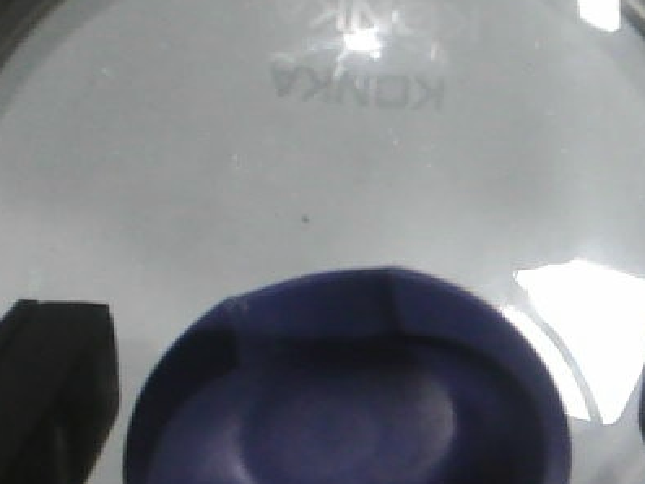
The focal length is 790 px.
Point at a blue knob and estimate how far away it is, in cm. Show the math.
Pixel: (348, 453)
Endpoints: (127, 438), (569, 438)
Span in the image = 569 - 127 = 442 px
Actual span ≈ 6.1 cm
Distance from the camera = focal length * actual span / span in the image = 790 * 6.1 / 442 = 10.9 cm
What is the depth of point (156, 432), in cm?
10.7
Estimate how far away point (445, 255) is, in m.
0.165
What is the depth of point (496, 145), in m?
0.160
